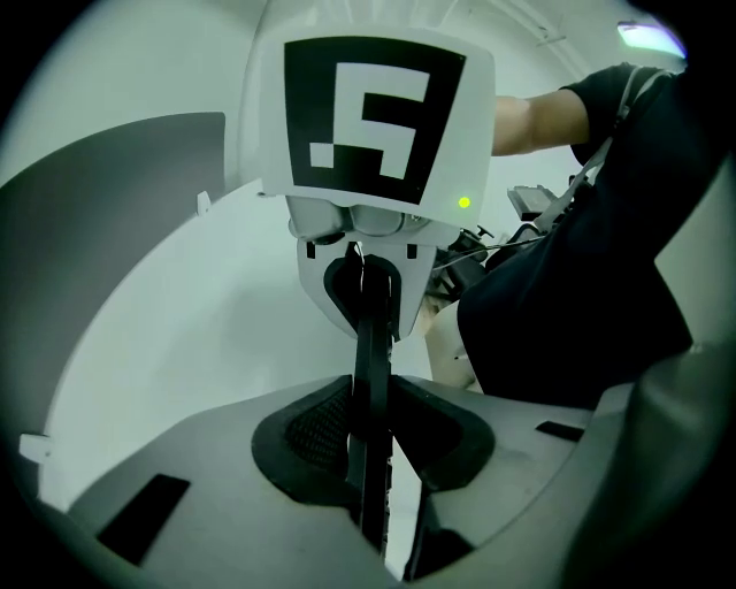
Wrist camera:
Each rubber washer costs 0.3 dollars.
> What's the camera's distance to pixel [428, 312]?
157.8 cm or so.
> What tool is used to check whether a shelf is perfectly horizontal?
A spirit level
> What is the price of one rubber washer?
One rubber washer costs 0.3 dollars.
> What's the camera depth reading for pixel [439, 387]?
Estimated at 6.4 cm.
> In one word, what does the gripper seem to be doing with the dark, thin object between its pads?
Holding
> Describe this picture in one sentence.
A fisheye view shows a pale gripper with black pads meeting another device that carries a black and white square marker, while a person in dark clothing is beside them.
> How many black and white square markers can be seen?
Just one
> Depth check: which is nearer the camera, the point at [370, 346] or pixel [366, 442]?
Should be pixel [366, 442].
